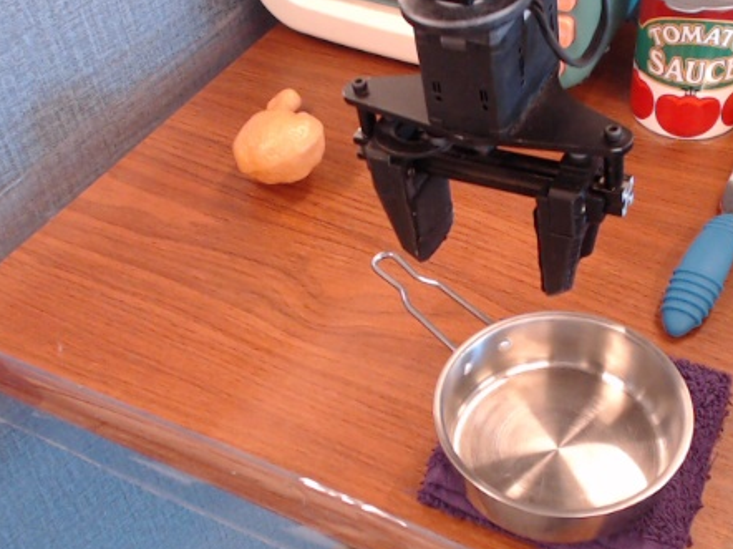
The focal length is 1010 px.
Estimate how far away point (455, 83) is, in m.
0.30
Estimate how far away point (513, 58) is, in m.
0.30
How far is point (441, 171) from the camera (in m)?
0.34
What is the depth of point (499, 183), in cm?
33.7
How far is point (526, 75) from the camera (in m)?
0.31
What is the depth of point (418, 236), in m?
0.36
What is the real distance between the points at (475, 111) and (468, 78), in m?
0.01
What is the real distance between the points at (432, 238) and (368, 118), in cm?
5.2
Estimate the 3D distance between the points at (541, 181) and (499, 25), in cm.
6.1
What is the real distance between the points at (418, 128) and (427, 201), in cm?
2.7
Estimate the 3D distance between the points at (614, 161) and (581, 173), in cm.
1.1
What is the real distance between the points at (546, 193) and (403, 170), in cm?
5.2
